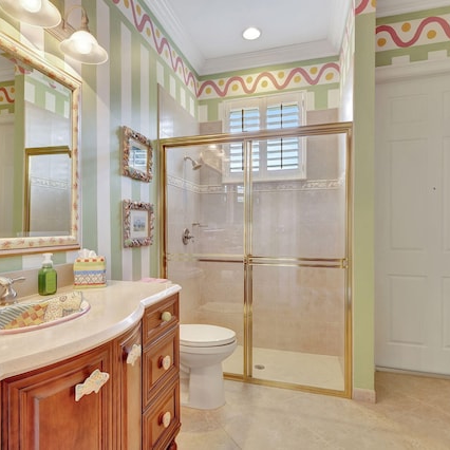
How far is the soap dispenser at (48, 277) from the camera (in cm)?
138.5
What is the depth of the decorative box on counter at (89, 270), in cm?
154.7
